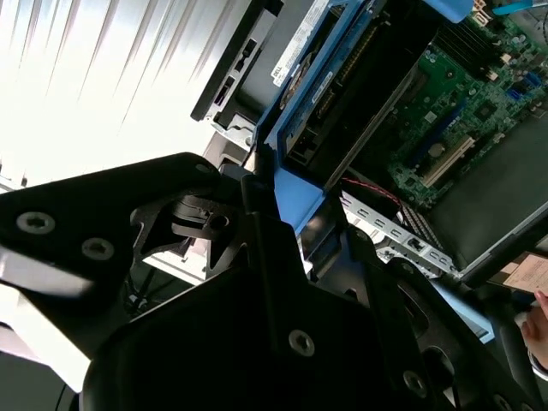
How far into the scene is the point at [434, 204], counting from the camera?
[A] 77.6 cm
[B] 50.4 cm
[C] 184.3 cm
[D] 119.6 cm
B
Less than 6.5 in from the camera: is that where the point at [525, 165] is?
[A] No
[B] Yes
A
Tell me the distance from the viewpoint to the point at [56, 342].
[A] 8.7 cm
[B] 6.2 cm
B
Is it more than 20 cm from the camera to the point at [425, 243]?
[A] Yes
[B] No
A
